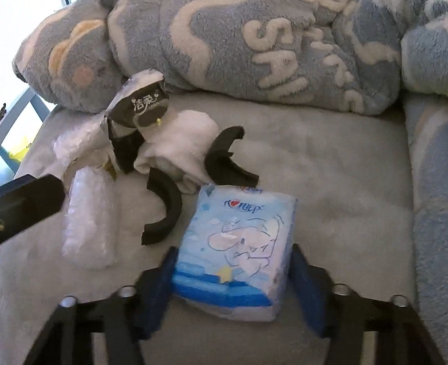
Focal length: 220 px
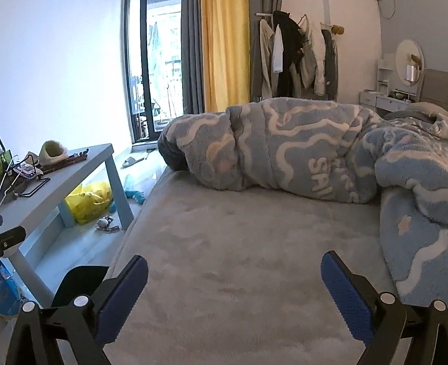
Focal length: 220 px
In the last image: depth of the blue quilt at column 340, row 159 approx. 456 mm
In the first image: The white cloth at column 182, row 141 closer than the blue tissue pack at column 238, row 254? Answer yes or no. no
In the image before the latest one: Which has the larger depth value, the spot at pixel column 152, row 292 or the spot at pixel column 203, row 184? the spot at pixel column 203, row 184
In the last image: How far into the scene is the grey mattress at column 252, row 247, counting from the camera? approx. 301 mm
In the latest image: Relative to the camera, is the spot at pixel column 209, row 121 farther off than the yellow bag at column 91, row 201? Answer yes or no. no
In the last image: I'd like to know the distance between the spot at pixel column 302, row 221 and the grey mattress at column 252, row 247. approx. 122 mm
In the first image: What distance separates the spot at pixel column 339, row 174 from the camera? approx. 147 mm
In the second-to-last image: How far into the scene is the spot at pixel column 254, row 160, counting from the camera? approx. 163 mm
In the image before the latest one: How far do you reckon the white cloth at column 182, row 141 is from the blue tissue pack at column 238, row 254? approx. 77 mm
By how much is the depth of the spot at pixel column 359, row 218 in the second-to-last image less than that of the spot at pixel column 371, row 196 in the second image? 275 mm
